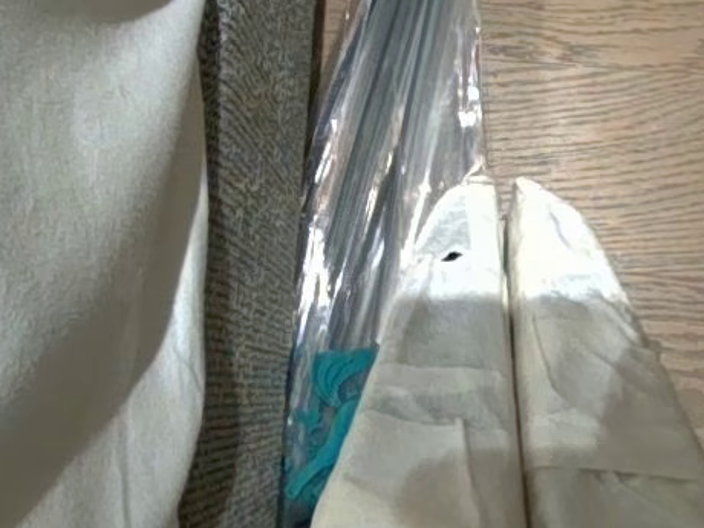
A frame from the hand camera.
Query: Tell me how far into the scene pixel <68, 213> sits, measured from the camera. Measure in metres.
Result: Approximately 0.202 metres.
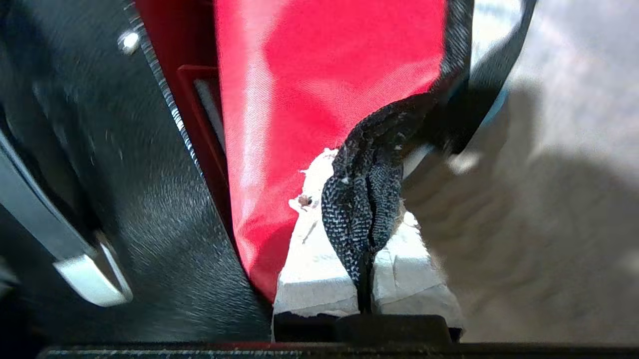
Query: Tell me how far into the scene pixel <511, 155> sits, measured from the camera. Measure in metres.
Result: Approximately 0.231 metres.
